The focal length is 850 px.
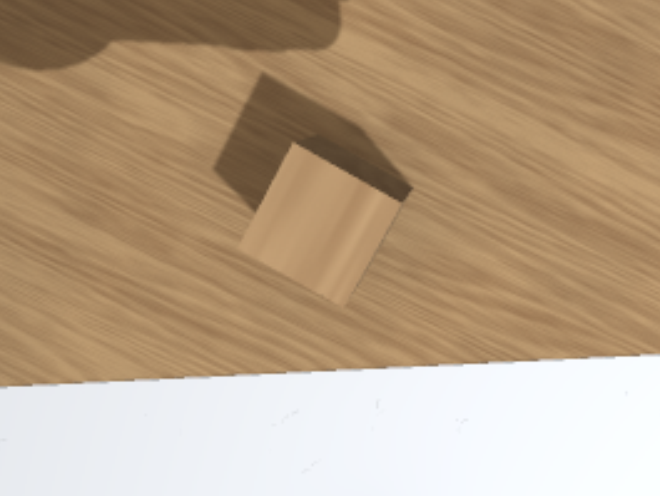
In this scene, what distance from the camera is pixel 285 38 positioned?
0.872ft

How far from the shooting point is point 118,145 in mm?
283

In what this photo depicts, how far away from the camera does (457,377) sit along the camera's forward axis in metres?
0.28

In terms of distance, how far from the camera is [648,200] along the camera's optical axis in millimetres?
254

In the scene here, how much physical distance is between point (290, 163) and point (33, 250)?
0.350 feet

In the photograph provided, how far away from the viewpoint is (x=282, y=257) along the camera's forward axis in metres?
0.24

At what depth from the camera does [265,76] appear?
0.883ft

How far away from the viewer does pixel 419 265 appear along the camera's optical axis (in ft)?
0.89

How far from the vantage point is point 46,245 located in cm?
29.4

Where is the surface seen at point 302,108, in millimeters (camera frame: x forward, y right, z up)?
(269, -8, 44)

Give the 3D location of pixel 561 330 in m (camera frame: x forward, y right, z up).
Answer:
(0.267, 0.074, -0.026)
